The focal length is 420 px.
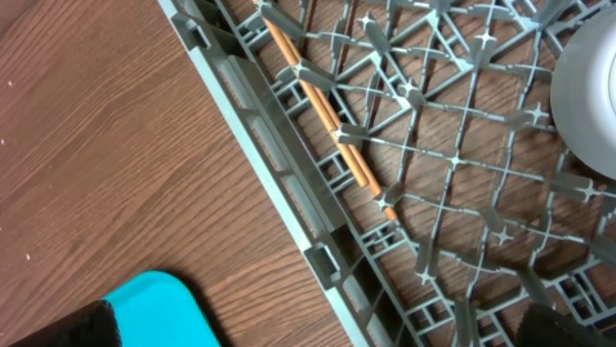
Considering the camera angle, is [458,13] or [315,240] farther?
[458,13]

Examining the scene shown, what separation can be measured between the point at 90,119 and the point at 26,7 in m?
0.157

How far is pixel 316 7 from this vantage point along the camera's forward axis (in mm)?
364

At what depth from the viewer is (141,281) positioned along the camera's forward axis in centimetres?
44.0

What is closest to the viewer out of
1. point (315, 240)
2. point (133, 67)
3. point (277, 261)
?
point (315, 240)

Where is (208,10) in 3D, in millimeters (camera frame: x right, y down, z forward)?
(-86, -141, 363)

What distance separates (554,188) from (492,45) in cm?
11.4

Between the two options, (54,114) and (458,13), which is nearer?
(458,13)

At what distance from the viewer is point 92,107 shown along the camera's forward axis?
458 mm

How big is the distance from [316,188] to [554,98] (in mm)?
179

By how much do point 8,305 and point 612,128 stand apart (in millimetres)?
635

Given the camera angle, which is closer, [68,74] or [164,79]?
[164,79]

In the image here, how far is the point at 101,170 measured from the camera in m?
0.459

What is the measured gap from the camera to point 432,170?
0.342 m

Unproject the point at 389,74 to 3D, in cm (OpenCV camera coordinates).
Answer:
(6.8, -8.2, 34.3)

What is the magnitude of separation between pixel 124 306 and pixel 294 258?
0.208 metres

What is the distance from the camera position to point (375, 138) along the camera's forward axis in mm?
349

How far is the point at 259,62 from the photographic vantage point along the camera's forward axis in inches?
14.98

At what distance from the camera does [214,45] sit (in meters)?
0.324

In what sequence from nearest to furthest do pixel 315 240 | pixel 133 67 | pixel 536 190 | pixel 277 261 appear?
pixel 315 240
pixel 536 190
pixel 277 261
pixel 133 67

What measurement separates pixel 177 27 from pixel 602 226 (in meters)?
0.339

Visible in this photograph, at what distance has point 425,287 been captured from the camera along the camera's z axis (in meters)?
0.347

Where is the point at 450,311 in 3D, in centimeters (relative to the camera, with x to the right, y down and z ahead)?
(11.5, 11.1, 33.5)
